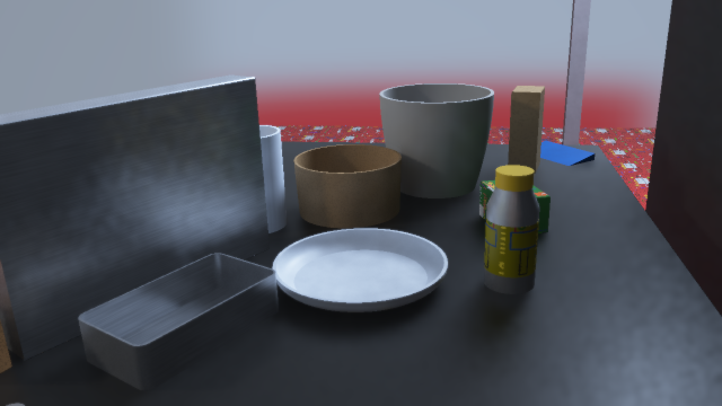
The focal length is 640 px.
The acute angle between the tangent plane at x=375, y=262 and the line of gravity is 90°.
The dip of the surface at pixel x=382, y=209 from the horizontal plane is 87°.
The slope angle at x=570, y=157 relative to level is 11°.
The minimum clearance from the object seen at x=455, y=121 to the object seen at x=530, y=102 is 2 inches.
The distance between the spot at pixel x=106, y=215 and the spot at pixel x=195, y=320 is 5 inches.
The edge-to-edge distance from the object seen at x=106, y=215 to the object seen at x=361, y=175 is 3 inches.
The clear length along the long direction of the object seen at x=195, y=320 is 5 inches.
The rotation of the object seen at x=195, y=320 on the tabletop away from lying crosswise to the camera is 54°.
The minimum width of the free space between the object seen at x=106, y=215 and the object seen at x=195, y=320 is 1 inch.
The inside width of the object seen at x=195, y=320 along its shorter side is 3 inches.
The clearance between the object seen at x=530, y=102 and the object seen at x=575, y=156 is 1 inch.
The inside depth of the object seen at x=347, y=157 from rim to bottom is 2 inches.
